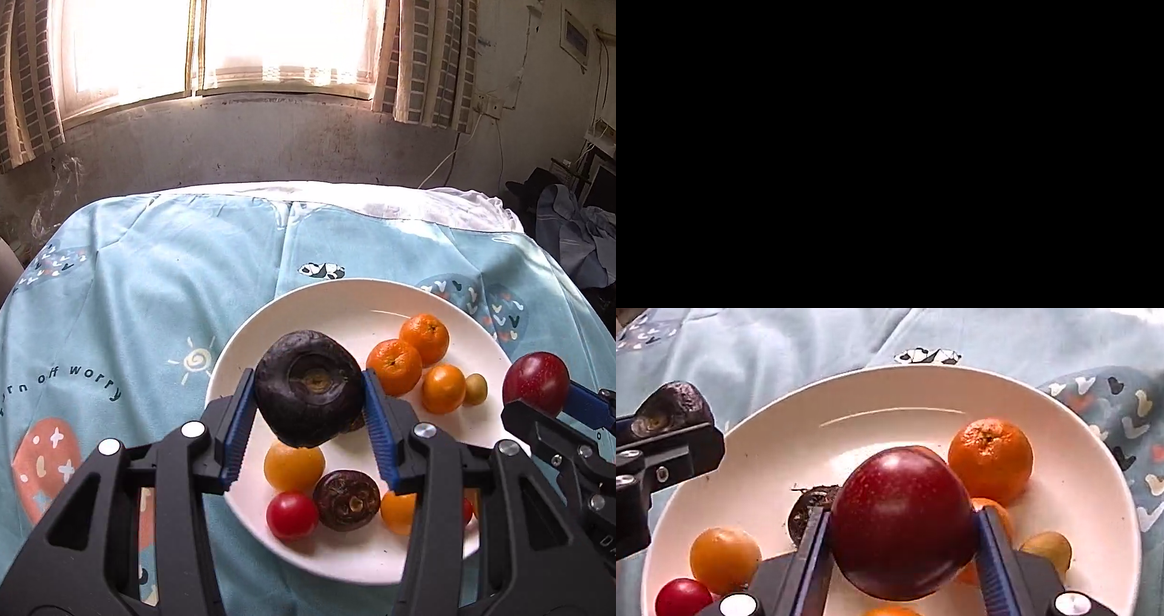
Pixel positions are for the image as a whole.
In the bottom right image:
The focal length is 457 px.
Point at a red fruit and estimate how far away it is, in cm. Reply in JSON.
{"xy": [903, 533], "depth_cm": 10.3}
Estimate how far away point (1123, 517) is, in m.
0.191
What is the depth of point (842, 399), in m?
0.305
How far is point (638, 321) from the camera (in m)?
0.540
